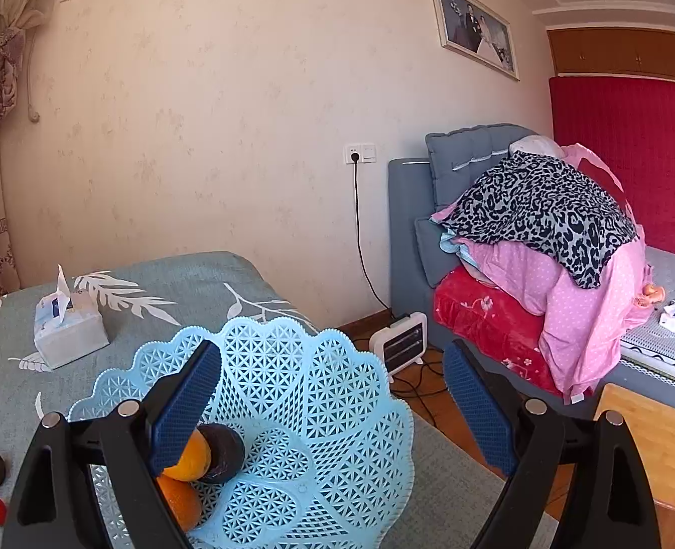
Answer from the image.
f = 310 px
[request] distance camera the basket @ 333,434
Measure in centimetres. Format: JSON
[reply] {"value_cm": 17.9}
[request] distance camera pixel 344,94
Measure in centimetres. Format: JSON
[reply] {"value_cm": 123.6}
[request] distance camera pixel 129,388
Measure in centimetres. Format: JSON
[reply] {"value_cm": 18.4}
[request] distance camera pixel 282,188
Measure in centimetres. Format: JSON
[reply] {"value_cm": 122.1}
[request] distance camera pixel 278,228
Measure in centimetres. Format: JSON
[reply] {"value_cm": 126.0}
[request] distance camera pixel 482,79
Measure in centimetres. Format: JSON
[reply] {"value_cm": 171.0}
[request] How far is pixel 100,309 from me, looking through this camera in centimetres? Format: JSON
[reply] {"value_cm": 35.5}
